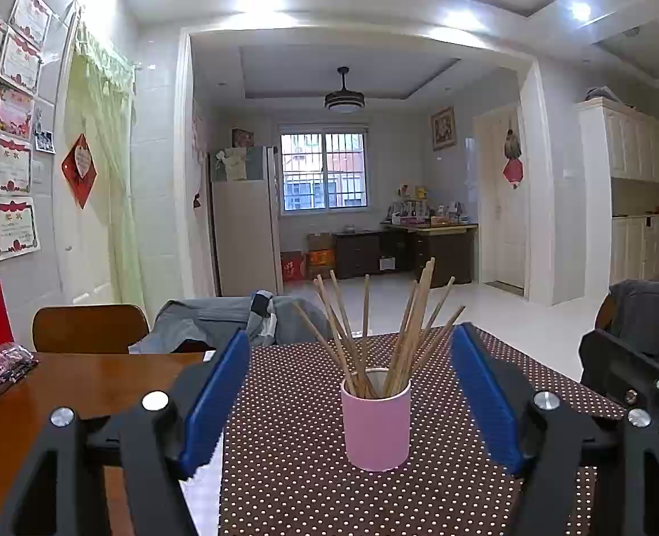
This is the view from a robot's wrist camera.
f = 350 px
distance from the dotted cloth at (x=346, y=530) to the pink cup at (x=376, y=425):
0.12 metres
the dotted cloth at (x=346, y=530) or the pink cup at (x=376, y=425) nearer camera:
the dotted cloth
the point at (x=493, y=195) range from camera:
3.65 metres
the point at (x=565, y=323) camera range:
2.30 metres
